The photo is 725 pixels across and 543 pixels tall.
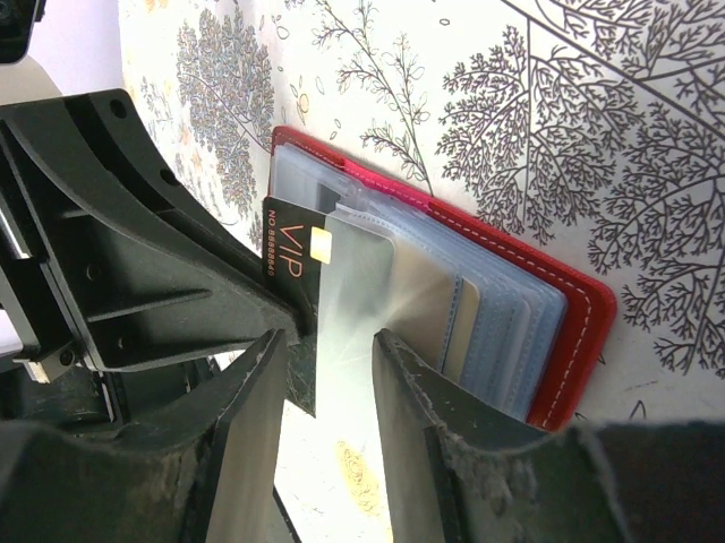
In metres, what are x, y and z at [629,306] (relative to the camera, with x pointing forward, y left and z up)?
(0.102, -0.054, -0.007)

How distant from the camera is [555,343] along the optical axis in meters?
0.114

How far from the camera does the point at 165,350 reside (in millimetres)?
186

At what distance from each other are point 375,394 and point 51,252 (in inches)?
4.78

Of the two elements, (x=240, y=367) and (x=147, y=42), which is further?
(x=147, y=42)

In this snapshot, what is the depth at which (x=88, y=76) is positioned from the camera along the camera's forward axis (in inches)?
19.77

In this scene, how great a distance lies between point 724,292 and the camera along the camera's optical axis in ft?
0.289

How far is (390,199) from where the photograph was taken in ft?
0.505

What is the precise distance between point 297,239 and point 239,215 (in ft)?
0.413

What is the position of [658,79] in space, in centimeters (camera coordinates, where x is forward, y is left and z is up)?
(9.0, -5.3, 3.4)

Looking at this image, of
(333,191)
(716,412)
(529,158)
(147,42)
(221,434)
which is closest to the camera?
(221,434)

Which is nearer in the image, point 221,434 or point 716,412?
point 221,434

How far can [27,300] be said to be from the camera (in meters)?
0.171

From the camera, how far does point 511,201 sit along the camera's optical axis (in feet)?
0.400

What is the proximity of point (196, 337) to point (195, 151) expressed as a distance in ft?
0.607

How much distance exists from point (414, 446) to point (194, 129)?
0.297m

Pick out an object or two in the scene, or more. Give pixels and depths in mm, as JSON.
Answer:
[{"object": "card holder", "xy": [572, 328], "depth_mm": 110}, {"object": "dark grey card", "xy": [291, 252], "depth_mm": 168}, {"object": "tan card", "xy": [446, 322], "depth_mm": 125}]

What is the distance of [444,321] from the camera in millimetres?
126
